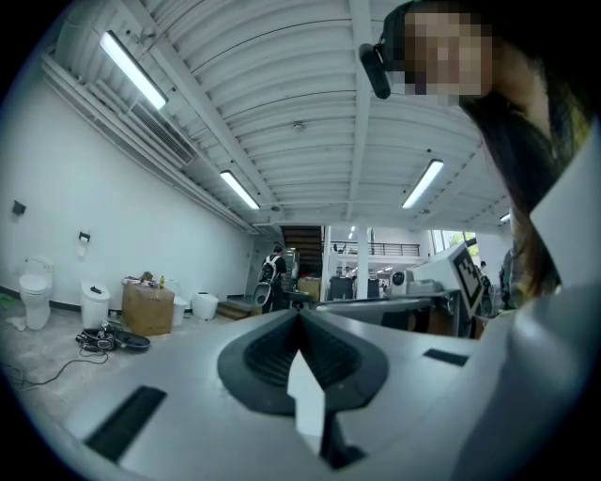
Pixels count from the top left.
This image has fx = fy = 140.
the surface at (222, 160) range from camera (centimeters):
201
the surface at (383, 193) range from camera (centimeters):
243
the surface at (285, 126) range from camera (centimeters):
145
the surface at (342, 279) range from camera (centimeters):
328
